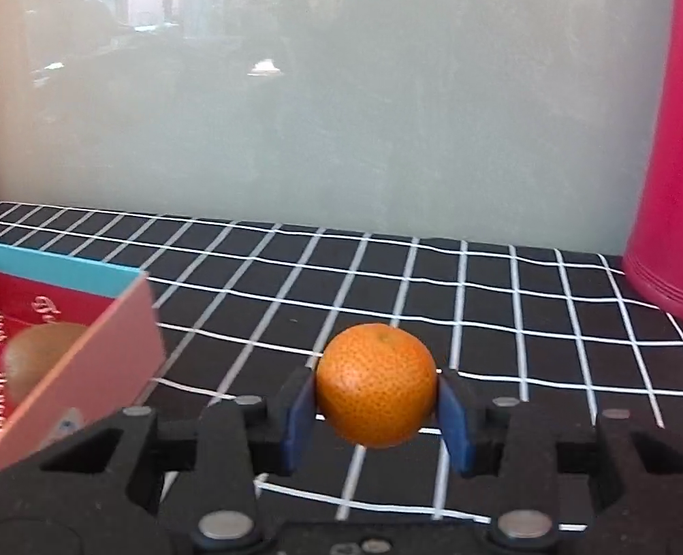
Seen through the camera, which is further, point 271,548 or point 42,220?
point 42,220

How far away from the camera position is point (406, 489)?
20.0 cm

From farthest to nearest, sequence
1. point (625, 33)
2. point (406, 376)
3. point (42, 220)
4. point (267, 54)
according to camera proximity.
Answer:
1. point (42, 220)
2. point (267, 54)
3. point (625, 33)
4. point (406, 376)

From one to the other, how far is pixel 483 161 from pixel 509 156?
22 mm

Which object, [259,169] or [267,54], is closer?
[267,54]

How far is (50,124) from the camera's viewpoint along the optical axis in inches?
18.73

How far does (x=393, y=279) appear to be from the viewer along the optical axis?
346 mm

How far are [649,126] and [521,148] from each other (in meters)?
0.113

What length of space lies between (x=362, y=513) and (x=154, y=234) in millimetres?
304

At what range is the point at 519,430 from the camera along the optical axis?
0.272ft

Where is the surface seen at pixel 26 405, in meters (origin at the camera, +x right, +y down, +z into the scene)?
(-0.119, 0.048, 0.159)

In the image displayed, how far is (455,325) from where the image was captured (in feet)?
0.988

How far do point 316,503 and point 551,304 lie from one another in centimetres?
20.8

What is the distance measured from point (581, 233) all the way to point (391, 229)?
6.60 inches

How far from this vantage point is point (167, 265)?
365 mm

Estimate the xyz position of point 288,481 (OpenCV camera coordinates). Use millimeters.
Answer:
(-24, 88, 205)

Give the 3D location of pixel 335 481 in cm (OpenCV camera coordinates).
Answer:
(-0.4, 8.7, 20.5)

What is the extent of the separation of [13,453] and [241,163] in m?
0.342

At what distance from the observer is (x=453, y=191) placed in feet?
1.352

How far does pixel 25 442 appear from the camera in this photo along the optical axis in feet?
0.513

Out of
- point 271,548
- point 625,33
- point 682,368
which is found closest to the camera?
point 271,548

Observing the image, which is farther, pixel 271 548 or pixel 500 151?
pixel 500 151

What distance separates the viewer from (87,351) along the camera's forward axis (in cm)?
19.6
